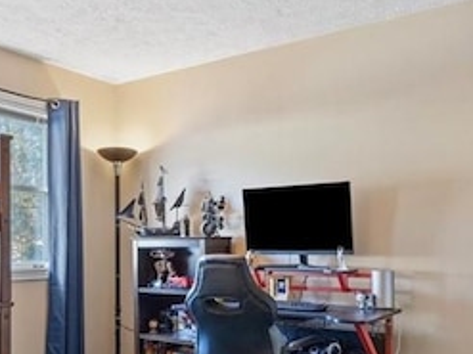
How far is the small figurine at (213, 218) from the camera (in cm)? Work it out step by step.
Opposite edges: (214, 196), (213, 236)
Physical size ≈ 28.5 cm
Size in pixels = sqrt((214 - 213)^2 + (236 - 196)^2) = 40 px
Focal length ≈ 580 px
Depth = focal length * physical size / size in pixels = 580 * 28.5 / 40 = 413.2 cm
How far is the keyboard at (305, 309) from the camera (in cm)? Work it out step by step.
Opposite edges: (276, 307), (327, 309)
Physical size ≈ 29.3 cm
Size in pixels = sqrt((327 - 276)^2 + (309 - 307)^2) = 51 px
Depth = focal length * physical size / size in pixels = 580 * 29.3 / 51 = 333.2 cm
